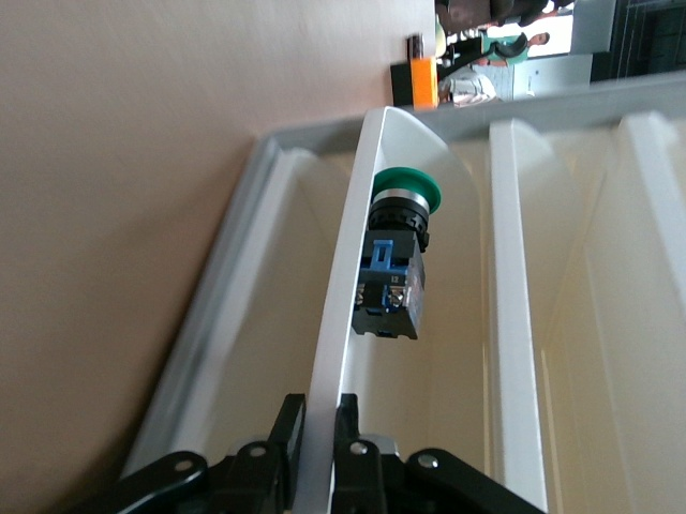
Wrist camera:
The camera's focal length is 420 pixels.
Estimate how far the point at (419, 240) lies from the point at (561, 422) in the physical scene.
~282mm
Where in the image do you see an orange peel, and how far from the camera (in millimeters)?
not in this picture
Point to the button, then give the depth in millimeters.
(396, 269), 187mm
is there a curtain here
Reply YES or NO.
NO
